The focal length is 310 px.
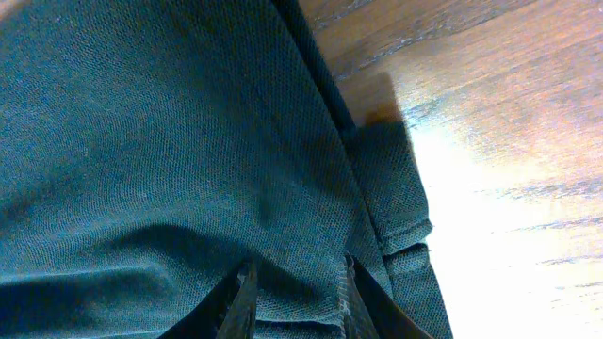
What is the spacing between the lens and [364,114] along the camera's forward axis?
90 mm

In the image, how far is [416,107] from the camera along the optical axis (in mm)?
87

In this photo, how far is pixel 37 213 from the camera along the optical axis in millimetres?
113

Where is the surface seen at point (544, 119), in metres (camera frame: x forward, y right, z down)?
(0.085, 0.069, -0.014)

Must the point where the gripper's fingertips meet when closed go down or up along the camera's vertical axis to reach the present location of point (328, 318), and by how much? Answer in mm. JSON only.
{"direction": "down", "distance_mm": 22}

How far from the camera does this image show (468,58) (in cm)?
7.9

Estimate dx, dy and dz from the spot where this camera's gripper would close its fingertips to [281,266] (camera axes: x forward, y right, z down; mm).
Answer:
(15, -6, 0)

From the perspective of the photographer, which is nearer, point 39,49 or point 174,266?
point 39,49

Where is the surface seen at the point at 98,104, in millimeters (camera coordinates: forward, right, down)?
(92, -61, -20)

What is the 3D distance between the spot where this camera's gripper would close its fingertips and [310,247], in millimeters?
12

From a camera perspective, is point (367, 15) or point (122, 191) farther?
point (122, 191)

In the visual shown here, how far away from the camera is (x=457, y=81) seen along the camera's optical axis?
0.08 m

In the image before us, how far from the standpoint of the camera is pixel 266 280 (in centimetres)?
11.1

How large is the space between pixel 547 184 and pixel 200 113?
109mm

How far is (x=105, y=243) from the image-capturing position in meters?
0.12

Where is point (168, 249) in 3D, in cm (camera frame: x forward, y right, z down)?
(11.2, -4.8, 3.0)

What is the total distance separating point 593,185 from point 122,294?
0.17 meters

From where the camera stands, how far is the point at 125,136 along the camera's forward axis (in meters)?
0.10

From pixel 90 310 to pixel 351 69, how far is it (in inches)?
5.84

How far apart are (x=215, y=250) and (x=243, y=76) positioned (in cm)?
6.4

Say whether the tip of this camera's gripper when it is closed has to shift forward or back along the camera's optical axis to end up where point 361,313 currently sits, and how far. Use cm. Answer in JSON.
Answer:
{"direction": "back", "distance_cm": 2.7}

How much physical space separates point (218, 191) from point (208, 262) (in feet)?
0.10

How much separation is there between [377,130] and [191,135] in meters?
0.06

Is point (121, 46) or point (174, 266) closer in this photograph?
point (121, 46)

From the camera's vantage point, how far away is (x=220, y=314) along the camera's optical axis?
0.199 ft
